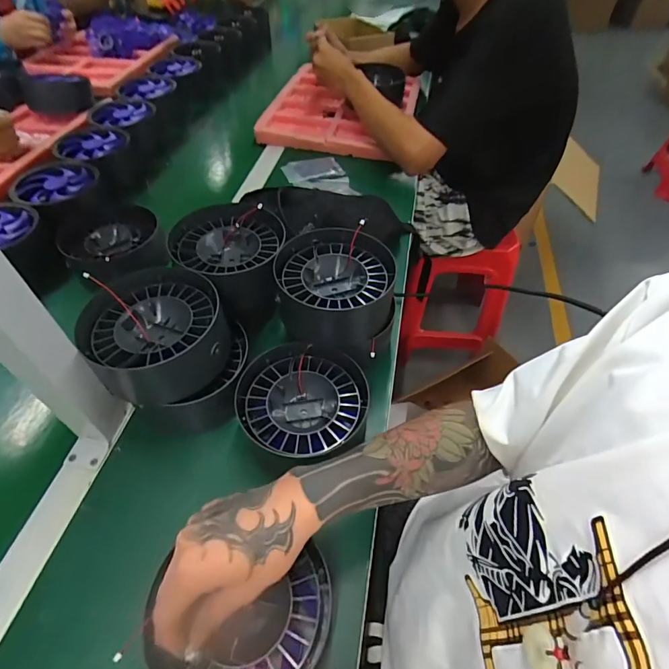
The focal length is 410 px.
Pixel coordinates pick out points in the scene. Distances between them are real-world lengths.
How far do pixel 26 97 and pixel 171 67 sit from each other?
0.37 m

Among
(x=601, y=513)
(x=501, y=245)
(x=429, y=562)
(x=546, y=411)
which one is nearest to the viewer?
(x=601, y=513)

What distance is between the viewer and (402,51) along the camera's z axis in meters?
1.22

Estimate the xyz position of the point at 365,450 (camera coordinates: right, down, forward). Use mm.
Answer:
(26, 98, 348)

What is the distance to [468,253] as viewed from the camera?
113.8 cm

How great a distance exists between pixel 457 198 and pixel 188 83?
0.75m

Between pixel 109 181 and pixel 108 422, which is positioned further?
pixel 109 181

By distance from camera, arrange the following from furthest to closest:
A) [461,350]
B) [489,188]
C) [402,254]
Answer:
1. [461,350]
2. [489,188]
3. [402,254]

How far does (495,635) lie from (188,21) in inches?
88.01

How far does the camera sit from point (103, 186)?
2.470ft

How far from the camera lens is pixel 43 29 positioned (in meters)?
1.21

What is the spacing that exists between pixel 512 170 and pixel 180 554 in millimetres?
1123

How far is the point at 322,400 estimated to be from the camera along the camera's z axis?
46.6 cm

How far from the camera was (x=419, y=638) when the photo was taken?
14.97 inches

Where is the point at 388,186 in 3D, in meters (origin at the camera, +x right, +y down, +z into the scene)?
(0.124, -0.339, 0.936)

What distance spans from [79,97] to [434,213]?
0.93m

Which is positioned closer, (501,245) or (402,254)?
(402,254)

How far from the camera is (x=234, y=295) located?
19.15 inches

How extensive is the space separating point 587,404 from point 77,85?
51.24 inches

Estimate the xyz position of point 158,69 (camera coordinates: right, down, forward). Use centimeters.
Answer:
(-49.2, -74.1, 114.7)

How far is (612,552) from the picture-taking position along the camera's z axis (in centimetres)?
20.9

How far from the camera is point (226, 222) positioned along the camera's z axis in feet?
1.81

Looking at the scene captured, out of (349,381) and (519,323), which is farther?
(519,323)
